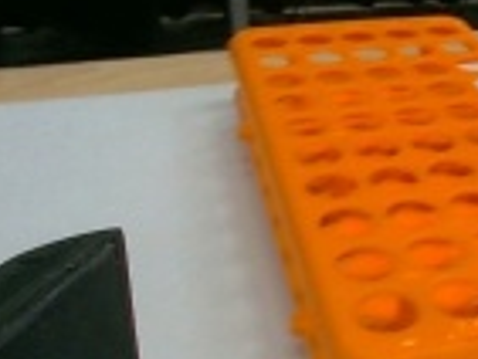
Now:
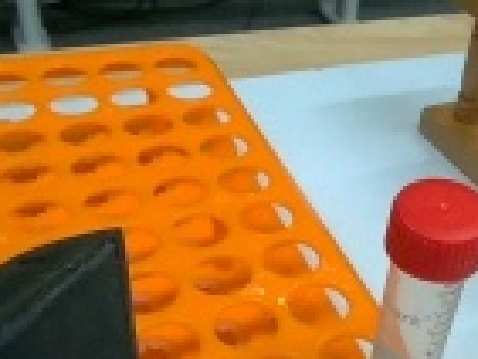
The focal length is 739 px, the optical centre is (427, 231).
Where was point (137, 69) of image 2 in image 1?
[413, 33]
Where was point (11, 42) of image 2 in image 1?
hidden
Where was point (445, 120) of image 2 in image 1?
out of view
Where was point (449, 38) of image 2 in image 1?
out of view
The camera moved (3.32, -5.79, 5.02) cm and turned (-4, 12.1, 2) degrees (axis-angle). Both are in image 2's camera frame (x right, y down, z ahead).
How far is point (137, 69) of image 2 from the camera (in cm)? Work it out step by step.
Same point in image 1: (413, 33)
Lens distortion: small
With the camera's turn undone = (413, 33) rotated by (4, -12.1, -2) degrees = (243, -27)
Parallax in x = 243 - 137 = 106 px
Pixels from centre = 243 - 427 = -184 px
Depth = (focal length * move right - pixels from centre * move ahead) / parallax = (739 * 3.32 - (-184) * 5.02) / 106 = (2453.48 - (-923.68)) / 106 = 3377.16 / 106 = 31.9 cm
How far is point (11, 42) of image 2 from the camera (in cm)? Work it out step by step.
Same point in image 1: hidden, so can't triangulate
Estimated depth ≈ 165.4 cm
